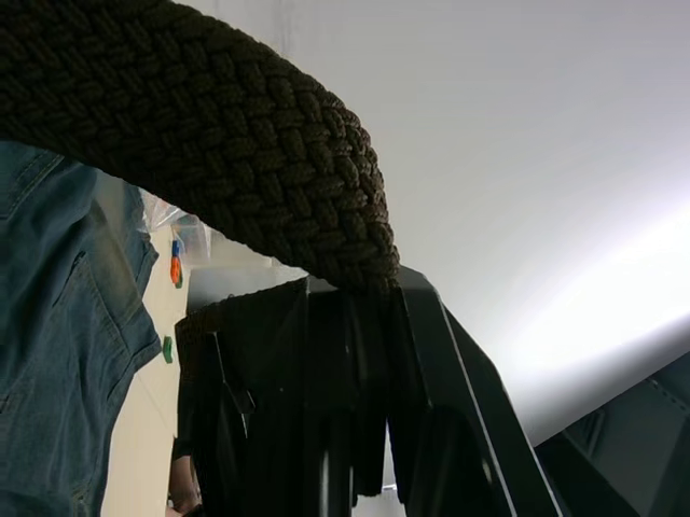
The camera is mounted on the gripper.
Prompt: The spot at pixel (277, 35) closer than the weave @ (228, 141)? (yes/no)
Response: no

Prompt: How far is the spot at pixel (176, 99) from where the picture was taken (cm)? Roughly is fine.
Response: 8

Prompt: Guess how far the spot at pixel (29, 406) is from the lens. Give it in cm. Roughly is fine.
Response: 26

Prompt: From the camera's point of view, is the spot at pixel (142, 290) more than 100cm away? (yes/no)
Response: no

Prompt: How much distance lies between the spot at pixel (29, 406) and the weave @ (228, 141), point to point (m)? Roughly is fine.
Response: 0.28

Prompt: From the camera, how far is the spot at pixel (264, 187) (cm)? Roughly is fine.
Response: 7

